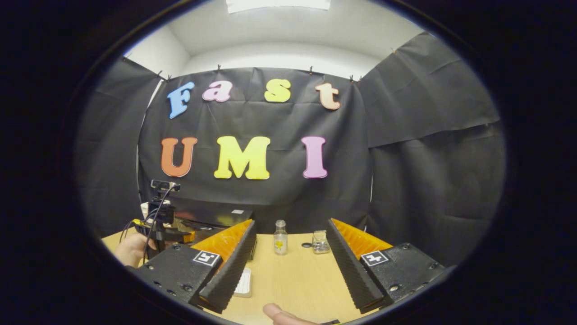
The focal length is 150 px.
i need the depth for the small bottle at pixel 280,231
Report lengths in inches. 21.2 in
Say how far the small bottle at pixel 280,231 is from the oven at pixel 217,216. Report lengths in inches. 10.9 in
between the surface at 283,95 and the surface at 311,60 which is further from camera The surface at 311,60
